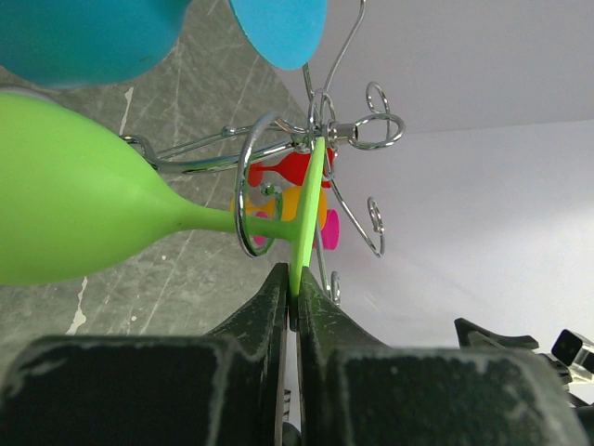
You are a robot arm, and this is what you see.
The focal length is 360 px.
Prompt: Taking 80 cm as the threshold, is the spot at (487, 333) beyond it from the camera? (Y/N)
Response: N

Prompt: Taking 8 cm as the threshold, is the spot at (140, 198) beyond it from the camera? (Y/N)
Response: Y

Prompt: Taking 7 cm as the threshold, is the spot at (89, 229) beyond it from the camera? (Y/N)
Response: Y

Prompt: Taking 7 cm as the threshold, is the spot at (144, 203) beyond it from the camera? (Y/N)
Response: Y

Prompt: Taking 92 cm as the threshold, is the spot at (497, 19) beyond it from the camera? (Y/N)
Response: N

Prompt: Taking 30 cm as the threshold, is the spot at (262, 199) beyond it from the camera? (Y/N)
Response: Y

